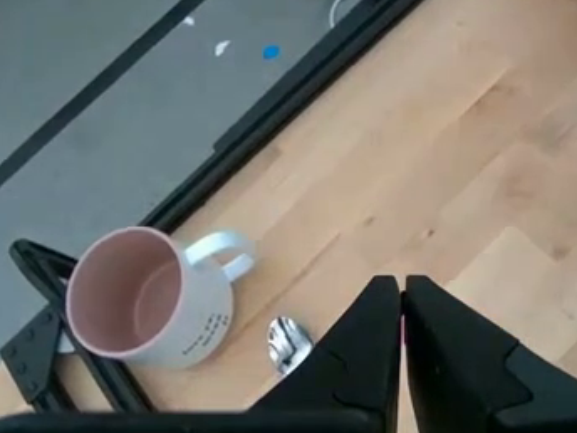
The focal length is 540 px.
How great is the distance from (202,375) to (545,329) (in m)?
0.27

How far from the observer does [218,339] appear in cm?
44.2

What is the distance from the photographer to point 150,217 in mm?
498

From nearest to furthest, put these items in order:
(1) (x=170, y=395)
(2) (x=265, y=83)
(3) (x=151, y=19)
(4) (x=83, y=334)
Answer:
(4) (x=83, y=334) → (1) (x=170, y=395) → (2) (x=265, y=83) → (3) (x=151, y=19)

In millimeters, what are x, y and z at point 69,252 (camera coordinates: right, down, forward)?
(-617, 102, 1617)

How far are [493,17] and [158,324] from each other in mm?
400

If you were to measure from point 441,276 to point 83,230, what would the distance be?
1.41 metres

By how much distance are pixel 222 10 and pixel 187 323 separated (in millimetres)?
1517

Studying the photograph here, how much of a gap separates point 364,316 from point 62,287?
449mm

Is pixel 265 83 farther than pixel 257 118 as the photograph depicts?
Yes

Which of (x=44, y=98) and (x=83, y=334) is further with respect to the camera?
(x=44, y=98)

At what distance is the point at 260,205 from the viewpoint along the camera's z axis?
19.15 inches

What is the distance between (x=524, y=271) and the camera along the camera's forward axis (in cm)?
39.5

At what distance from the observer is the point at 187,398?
0.45m

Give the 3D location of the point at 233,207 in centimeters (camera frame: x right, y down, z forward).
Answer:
(-4.7, -0.8, 49.5)

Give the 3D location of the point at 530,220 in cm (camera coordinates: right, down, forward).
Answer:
(18.9, 0.3, 40.5)

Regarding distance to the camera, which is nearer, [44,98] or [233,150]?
[233,150]

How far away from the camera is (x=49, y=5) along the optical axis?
1999 millimetres

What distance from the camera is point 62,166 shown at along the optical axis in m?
1.74

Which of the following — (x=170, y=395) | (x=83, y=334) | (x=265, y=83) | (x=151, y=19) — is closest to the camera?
(x=83, y=334)

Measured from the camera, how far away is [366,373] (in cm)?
6.7

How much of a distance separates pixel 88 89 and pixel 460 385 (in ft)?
6.25

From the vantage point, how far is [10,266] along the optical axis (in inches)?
65.87
